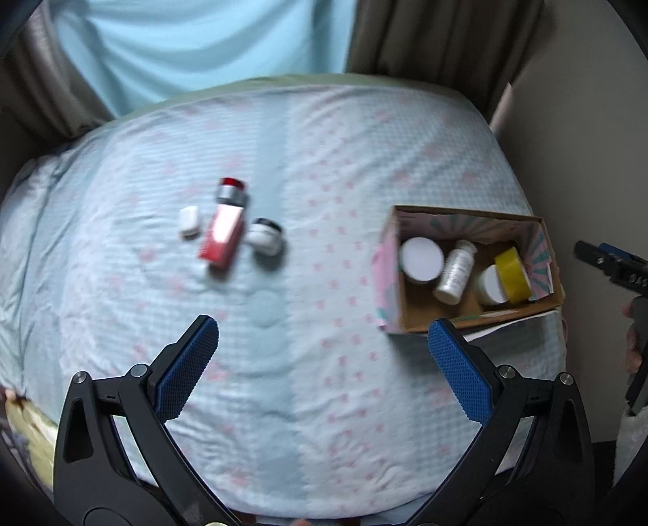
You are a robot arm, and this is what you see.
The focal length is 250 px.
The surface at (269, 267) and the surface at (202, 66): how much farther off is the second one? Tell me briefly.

by 28.1 centimeters

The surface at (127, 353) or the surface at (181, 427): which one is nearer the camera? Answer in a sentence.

It looks like the surface at (181, 427) is nearer.

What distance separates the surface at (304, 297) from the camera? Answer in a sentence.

It's roughly 38.7 centimeters from the lens.

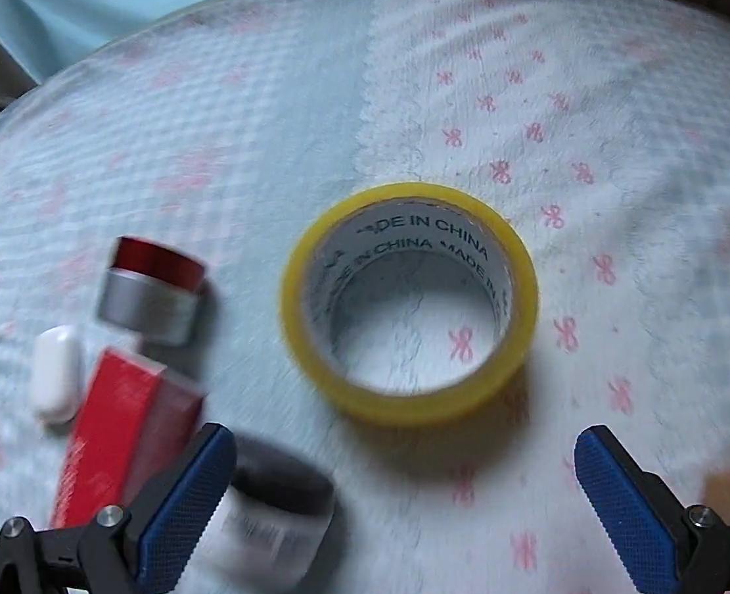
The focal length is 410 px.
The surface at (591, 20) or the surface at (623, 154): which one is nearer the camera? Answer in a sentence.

It looks like the surface at (623, 154) is nearer.

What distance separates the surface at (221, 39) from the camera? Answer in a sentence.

It's roughly 32.3 centimeters from the lens.

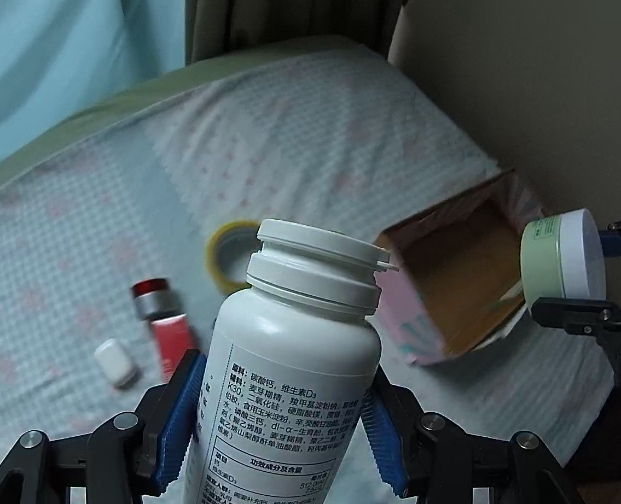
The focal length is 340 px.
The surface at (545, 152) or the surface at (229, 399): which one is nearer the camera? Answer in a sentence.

It looks like the surface at (229, 399) is nearer.

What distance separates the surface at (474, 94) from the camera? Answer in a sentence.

It's roughly 74.2 centimeters from the lens.

